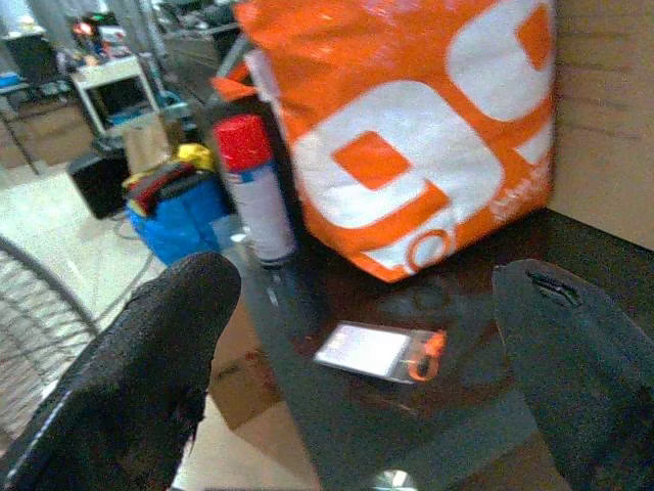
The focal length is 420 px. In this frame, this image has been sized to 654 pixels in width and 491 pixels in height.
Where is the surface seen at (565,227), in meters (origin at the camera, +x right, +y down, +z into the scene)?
(0.284, -0.023, 0.493)

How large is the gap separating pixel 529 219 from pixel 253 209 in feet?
1.132

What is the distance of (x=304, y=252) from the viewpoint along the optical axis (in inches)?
22.24

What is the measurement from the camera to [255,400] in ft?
3.282

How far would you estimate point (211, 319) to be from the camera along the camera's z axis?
0.086 meters

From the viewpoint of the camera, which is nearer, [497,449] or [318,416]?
[497,449]

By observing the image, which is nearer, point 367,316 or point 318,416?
point 318,416

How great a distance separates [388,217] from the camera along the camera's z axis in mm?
431

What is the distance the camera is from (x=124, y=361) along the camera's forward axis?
62mm

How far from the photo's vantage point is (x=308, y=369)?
40.6 centimetres

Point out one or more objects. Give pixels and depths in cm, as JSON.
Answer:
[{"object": "orange clip", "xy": [434, 346], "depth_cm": 38.3}]

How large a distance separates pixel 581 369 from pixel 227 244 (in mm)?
601

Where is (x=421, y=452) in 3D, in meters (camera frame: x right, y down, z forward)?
(0.072, 0.157, 0.317)

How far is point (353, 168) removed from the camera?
407mm

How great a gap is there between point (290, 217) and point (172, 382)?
1.636ft

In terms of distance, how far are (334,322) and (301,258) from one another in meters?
0.135

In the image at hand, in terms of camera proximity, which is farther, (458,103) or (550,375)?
(458,103)

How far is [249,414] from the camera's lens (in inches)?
39.86
